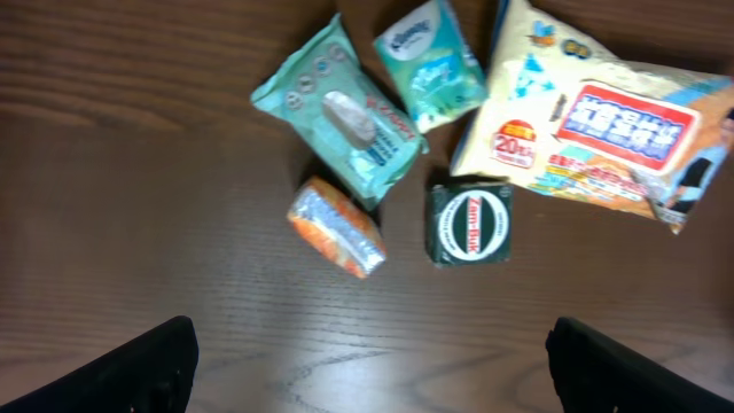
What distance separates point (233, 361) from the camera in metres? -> Approximately 0.312 metres.
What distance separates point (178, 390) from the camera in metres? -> Approximately 0.087 metres.
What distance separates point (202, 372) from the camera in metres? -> Approximately 0.310 metres.
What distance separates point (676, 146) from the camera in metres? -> Approximately 0.265 metres.
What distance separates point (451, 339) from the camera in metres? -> Approximately 0.332 metres.
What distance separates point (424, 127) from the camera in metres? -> Approximately 0.263 metres.
